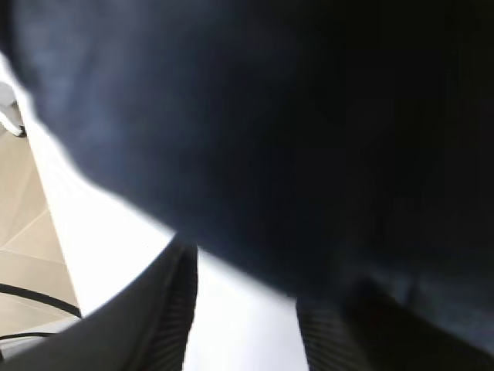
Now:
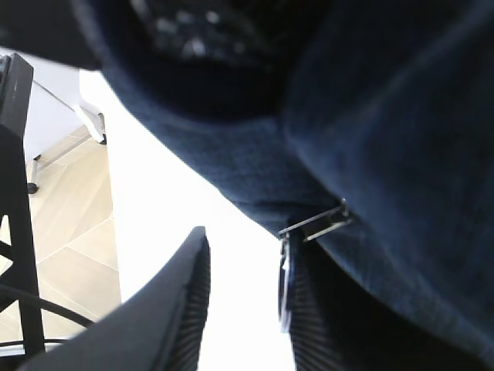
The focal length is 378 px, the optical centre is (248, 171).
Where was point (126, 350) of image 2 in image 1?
on the gripper
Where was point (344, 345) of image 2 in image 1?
on the gripper
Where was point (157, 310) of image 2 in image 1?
on the gripper
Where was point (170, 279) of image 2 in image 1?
on the gripper
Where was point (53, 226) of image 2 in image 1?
out of view
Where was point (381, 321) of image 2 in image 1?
on the gripper
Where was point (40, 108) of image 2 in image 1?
out of view
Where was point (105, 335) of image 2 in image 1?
on the gripper
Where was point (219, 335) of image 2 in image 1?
hidden
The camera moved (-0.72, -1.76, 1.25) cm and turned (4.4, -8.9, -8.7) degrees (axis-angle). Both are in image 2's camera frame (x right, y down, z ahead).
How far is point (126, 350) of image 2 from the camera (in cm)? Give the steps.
Match in image 1: it moves with the camera, so can't triangulate
Depth by eye: about 6.1 cm
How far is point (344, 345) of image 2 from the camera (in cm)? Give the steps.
Match in image 1: it moves with the camera, so can't triangulate
Depth by eye: about 6.2 cm
